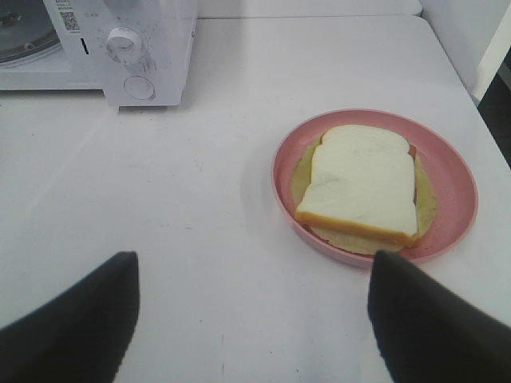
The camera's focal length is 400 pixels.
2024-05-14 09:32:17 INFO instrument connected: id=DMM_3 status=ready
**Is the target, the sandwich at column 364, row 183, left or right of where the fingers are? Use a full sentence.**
From the hand's current position, the sandwich at column 364, row 183 is to the right.

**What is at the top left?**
It is part of a grey appliance with a round knob, which looks like a toy microwave.

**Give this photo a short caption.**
Bread on a pink plate

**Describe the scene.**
A pink plate sits on a pale, light-coloured surface, holding what looks like a slice of white bread on top of a yellowish round layer. At the top left is part of a grey appliance with a round knob. Two dark, blurry gripper tips show at the bottom of the picture.

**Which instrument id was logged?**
DMM_3

